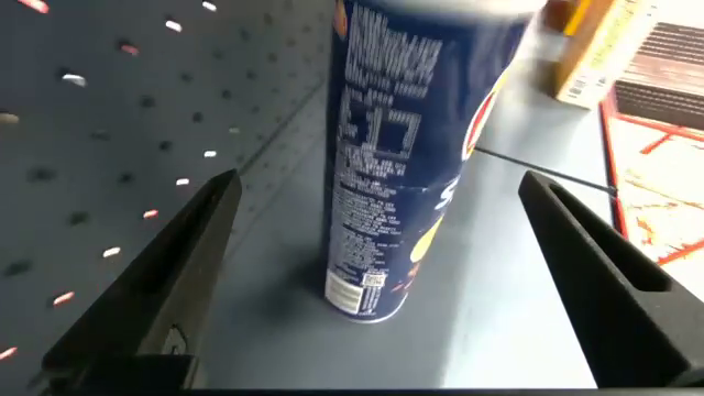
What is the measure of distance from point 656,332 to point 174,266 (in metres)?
0.10

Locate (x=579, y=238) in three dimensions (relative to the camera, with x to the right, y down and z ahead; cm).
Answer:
(5.9, 0.9, 9.0)

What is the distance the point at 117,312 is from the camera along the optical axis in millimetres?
70

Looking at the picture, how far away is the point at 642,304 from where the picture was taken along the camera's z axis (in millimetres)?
72

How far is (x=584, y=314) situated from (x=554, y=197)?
33mm

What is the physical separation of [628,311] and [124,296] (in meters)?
0.10

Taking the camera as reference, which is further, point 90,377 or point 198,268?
point 198,268

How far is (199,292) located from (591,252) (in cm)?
9.6

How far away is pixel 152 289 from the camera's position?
0.260 ft

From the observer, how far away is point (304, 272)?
26.4cm

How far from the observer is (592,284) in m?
0.09

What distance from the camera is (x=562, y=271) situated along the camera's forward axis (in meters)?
0.10

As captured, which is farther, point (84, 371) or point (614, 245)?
point (614, 245)

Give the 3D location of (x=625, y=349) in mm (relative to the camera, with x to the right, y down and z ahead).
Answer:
(59, 31, 75)

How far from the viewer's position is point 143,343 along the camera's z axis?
0.07 meters

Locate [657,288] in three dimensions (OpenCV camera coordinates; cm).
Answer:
(6.8, 1.9, 7.8)

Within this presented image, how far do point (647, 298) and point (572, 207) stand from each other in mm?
34

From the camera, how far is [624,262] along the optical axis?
84 millimetres

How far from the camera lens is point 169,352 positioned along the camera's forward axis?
74 millimetres

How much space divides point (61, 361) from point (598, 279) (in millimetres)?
111
